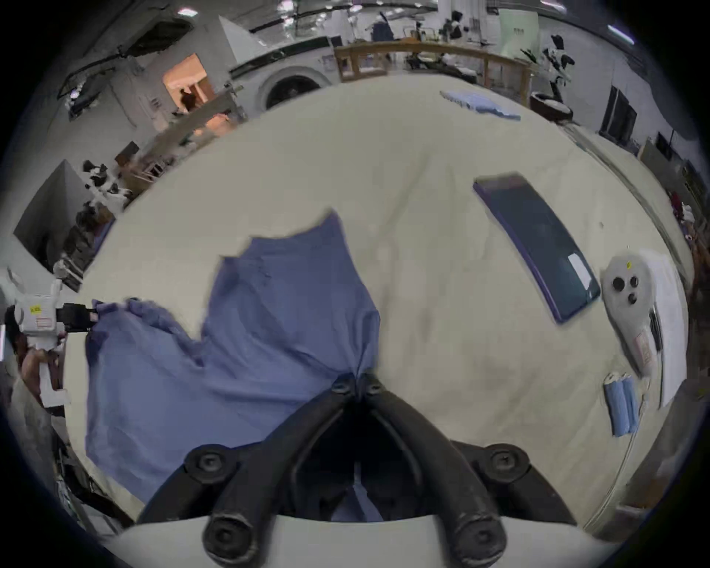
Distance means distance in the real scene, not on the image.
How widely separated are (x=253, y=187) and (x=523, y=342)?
0.409 metres

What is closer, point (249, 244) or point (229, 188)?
point (249, 244)

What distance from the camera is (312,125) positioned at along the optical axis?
0.393 metres

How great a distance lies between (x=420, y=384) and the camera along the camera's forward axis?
141mm

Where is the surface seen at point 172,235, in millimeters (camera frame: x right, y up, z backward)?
(-365, 98, -307)

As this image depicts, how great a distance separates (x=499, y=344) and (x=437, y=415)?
74 millimetres

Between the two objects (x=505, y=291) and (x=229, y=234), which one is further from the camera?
(x=229, y=234)

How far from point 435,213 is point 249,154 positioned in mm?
440

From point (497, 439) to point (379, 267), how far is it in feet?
0.592

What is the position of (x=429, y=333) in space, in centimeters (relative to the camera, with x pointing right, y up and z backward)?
(5.8, -3.9, -15.6)

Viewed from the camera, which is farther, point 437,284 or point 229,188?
point 229,188

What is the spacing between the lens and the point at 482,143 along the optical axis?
261 mm

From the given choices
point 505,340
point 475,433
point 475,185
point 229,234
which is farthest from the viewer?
point 229,234

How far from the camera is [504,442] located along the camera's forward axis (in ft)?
0.343

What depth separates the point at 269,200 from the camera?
0.888ft

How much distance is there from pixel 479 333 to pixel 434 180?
0.189 meters

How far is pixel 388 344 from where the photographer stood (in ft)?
0.523

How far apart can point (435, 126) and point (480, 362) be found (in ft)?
1.305

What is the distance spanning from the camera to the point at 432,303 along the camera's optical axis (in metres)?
0.166

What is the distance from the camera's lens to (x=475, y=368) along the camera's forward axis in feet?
0.447

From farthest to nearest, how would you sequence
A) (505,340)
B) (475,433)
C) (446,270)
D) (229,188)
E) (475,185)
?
(229,188), (475,185), (446,270), (505,340), (475,433)

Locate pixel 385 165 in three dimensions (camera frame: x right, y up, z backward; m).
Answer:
(0.042, 0.165, -0.259)

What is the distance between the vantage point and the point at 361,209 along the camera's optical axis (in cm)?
22.6
